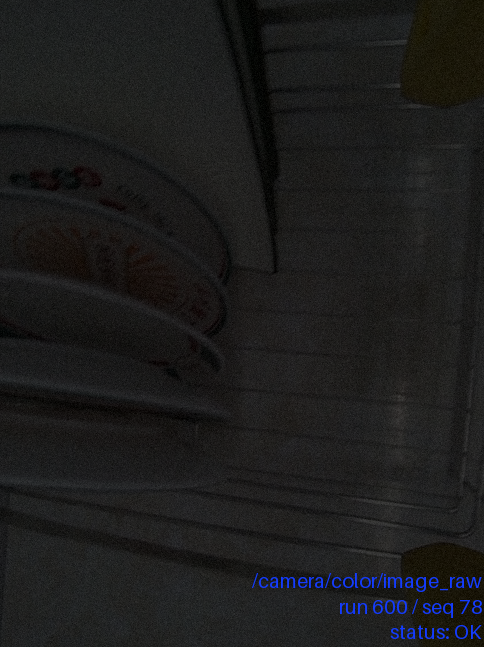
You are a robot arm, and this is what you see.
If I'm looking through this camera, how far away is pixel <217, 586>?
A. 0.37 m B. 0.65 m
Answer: A
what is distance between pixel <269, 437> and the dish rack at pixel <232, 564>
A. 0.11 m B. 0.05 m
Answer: A
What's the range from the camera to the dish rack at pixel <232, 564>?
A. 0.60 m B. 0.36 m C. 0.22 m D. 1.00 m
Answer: B
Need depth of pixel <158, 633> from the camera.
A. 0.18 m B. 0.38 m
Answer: B
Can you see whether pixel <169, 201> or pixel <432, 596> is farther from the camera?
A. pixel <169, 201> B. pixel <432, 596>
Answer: A
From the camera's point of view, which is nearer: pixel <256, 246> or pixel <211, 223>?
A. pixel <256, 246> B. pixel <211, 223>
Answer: B
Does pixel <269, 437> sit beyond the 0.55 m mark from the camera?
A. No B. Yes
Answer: A
